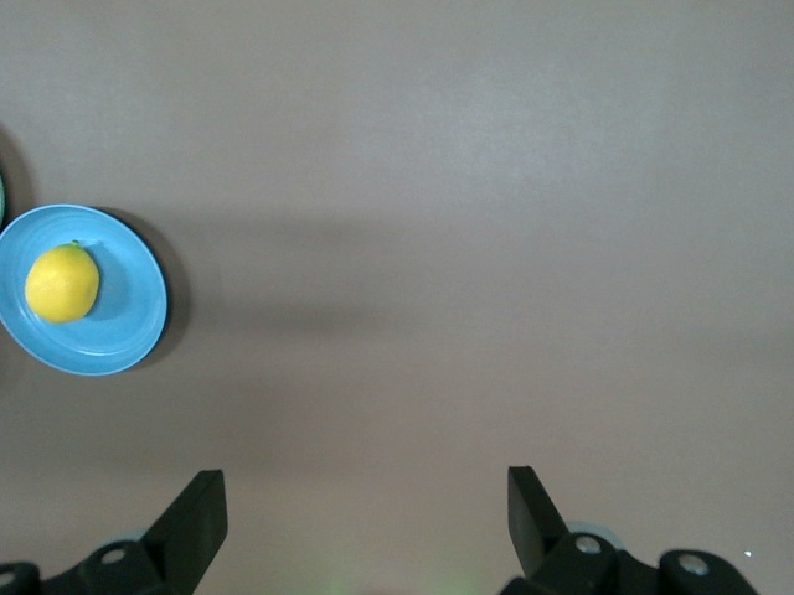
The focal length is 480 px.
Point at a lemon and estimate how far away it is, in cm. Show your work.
Pixel: (62, 284)
Opposite edges: (45, 252), (79, 318)
Size in pixels = sqrt((79 - 45)^2 + (318 - 252)^2) = 74 px
True size ≈ 7.6 cm
Distance from the camera = focal length * true size / size in pixels = 480 * 7.6 / 74 = 49.3 cm
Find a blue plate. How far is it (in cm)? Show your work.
Pixel: (119, 331)
Opposite edges: (83, 206), (83, 374)
Size in pixels = 374 - 206 = 168 px
True size ≈ 19.9 cm
Distance from the camera = focal length * true size / size in pixels = 480 * 19.9 / 168 = 56.9 cm
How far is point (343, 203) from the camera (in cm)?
53.0
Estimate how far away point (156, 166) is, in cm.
52.5
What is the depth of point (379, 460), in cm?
61.1
